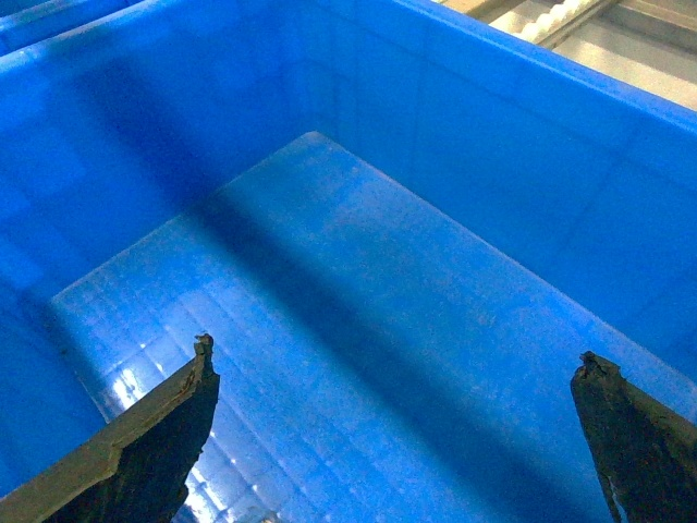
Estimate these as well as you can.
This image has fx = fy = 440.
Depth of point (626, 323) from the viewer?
around 301 millimeters

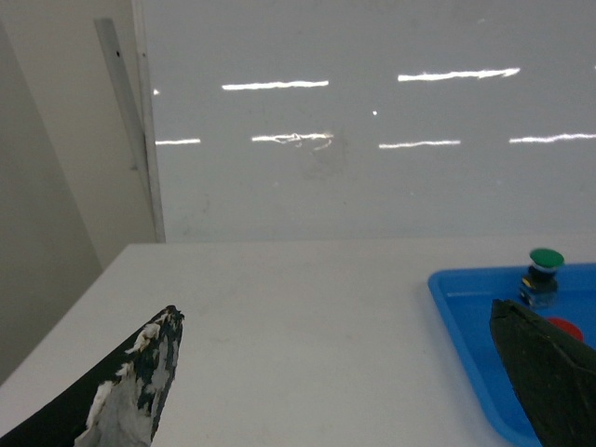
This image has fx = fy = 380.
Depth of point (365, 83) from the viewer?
around 652 millimeters

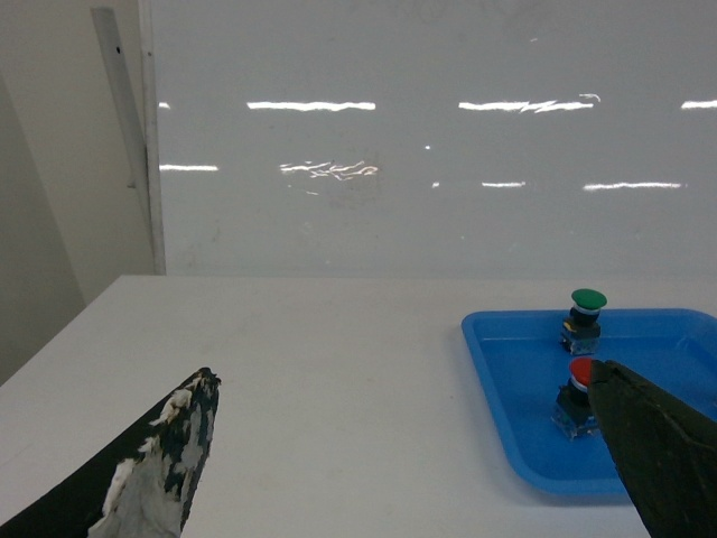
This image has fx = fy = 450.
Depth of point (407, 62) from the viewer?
around 681 millimeters

